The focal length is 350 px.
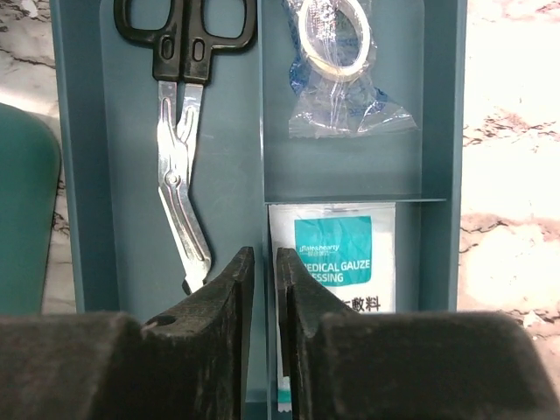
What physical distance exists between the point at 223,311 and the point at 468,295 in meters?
0.139

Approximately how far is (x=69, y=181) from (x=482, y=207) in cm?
18.3

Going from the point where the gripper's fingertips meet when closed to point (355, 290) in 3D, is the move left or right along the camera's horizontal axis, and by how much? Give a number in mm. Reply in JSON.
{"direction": "right", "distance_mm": 39}

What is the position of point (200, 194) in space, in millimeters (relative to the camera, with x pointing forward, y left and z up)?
(160, 37, 8)

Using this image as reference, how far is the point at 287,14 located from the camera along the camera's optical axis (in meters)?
0.148

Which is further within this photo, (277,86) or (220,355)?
(277,86)

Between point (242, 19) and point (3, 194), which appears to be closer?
point (3, 194)

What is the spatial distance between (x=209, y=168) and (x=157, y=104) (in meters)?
0.037

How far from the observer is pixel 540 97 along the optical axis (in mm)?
159

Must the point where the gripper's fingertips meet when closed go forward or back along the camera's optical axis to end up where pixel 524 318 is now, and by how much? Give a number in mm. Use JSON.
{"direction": "forward", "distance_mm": 20}

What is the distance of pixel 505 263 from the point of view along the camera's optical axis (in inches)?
6.55

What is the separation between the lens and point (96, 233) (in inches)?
5.81

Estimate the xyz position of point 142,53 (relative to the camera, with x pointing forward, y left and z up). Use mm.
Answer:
(153, 63, 71)

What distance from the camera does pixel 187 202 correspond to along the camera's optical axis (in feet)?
0.518

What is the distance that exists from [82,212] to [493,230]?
0.185 m

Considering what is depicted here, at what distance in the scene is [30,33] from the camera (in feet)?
0.504

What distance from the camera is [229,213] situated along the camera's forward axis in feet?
0.526

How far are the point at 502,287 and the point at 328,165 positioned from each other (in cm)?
10.6

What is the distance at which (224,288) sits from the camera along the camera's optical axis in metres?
0.097

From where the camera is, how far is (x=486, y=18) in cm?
15.5

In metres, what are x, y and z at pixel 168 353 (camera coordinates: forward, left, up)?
(0.042, 0.014, -0.018)

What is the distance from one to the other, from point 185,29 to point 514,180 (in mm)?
167

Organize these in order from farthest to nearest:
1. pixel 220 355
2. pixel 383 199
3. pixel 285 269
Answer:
pixel 383 199 > pixel 285 269 > pixel 220 355

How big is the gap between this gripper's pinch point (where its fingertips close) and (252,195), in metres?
0.028

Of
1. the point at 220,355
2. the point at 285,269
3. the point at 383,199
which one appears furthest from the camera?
the point at 383,199

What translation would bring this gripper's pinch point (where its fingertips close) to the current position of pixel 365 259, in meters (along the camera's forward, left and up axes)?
(0.002, -0.043, -0.003)
